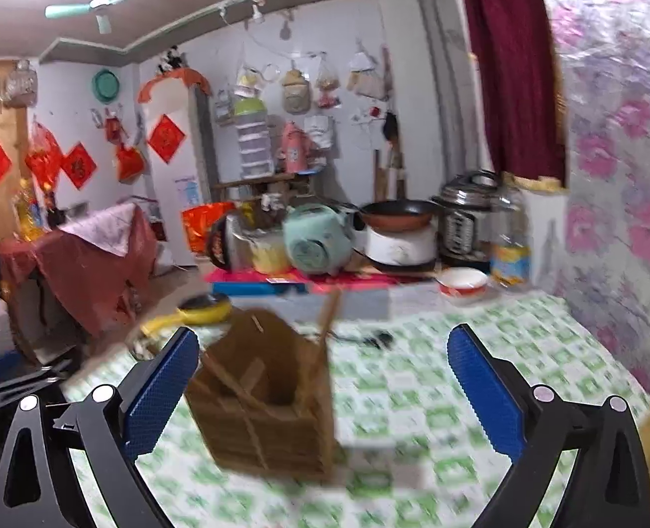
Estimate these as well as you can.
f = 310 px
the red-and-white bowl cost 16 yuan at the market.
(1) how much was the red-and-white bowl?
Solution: it cost 16 yuan.
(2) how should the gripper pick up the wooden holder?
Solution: grip it gently by the sides and keep it level
(3) Compared to the green-checked tablecloth located at (x=403, y=402), how much farther from the lens is the red-and-white bowl located at (x=463, y=279)?
Solution: 0.286 m
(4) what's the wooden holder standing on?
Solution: a table with a green and white patterned cloth
(5) From this vantage point, how far off is the point located at (x=323, y=279)?
Solution: 0.984 m
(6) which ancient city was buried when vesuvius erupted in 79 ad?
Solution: pompeii
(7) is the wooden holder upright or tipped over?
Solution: upright
